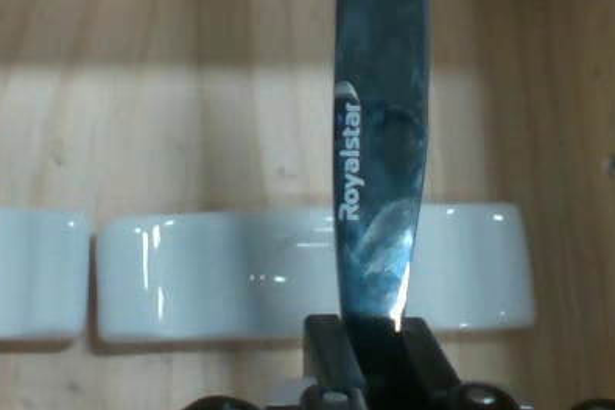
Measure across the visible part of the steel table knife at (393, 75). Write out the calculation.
Real size ≈ 1.7 cm
Edges: (335, 75), (428, 76)
Apparent size = √((428 - 335)² + (76 - 75)²) = 93 px
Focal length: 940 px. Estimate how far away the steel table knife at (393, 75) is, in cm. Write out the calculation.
Distance = focal length × real size / apparent size = 940 × 1.7 / 93 = 17.2 cm
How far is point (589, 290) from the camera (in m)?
0.25
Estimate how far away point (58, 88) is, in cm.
26.2
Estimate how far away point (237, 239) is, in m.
0.24
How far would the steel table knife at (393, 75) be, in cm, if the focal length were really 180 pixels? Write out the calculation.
Distance = focal length × real size / apparent size = 180 × 1.7 / 93 = 3.3 cm
